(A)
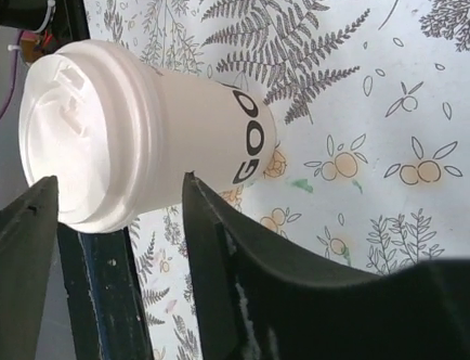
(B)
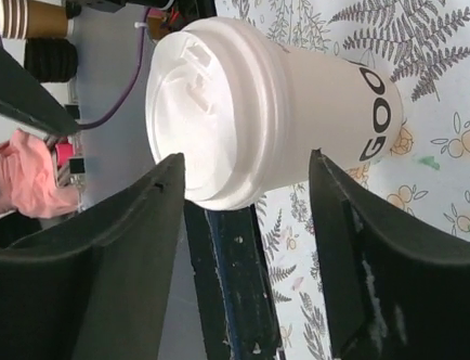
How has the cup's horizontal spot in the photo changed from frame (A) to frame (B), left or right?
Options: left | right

right

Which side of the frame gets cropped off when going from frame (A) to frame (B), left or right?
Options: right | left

right

